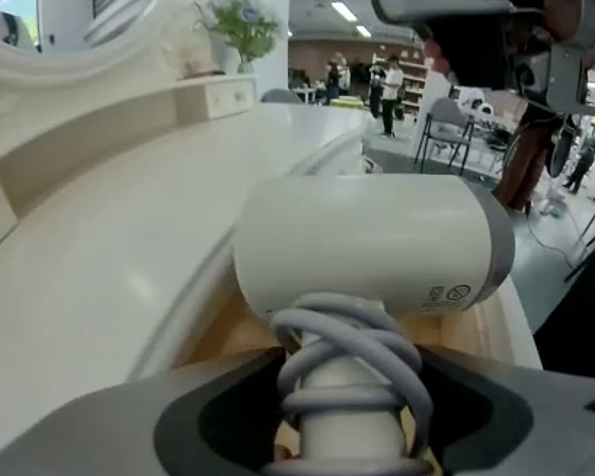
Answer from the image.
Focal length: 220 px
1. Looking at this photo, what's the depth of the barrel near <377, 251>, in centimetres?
about 7.3 cm
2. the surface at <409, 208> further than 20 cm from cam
no
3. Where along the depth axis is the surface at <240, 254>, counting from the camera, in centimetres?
about 8.5 cm
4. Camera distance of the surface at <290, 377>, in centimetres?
about 6.8 cm
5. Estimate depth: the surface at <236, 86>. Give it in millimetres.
about 471 mm
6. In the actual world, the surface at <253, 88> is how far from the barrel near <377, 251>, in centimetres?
about 61.7 cm
